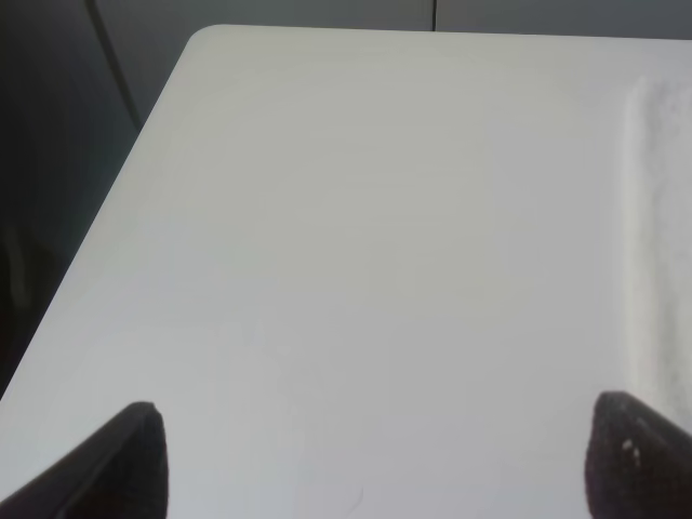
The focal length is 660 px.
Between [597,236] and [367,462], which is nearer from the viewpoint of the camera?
[367,462]

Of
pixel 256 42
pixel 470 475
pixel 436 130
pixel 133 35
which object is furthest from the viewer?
pixel 133 35

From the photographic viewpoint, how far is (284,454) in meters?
0.39

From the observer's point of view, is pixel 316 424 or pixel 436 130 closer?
pixel 316 424

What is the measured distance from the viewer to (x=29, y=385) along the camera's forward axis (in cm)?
42.3

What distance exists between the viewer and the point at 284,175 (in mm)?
538

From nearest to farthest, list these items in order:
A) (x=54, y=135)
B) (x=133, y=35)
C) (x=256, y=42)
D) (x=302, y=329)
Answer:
1. (x=302, y=329)
2. (x=256, y=42)
3. (x=133, y=35)
4. (x=54, y=135)

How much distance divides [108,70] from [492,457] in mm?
756

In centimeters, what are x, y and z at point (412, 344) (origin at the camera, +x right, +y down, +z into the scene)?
(4.4, 5.8, 43.0)

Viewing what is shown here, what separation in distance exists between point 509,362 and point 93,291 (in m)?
0.29

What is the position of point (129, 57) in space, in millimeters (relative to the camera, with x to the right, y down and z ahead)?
(-284, -261, 874)

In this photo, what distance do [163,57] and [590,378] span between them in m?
0.68

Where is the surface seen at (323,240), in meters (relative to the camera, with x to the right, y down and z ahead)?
(-0.016, -0.012, 0.491)

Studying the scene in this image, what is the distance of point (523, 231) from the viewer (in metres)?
0.49

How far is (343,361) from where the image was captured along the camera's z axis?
42.4 cm

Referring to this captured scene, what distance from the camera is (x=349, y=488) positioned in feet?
1.22

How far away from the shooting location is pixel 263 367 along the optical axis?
0.42 meters

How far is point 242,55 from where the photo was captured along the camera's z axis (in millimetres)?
649

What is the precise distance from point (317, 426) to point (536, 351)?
14.8cm

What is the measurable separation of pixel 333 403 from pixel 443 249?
0.15 metres

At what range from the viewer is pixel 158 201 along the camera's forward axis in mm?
525

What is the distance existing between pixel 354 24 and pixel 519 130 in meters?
0.29

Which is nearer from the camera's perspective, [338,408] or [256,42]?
[338,408]
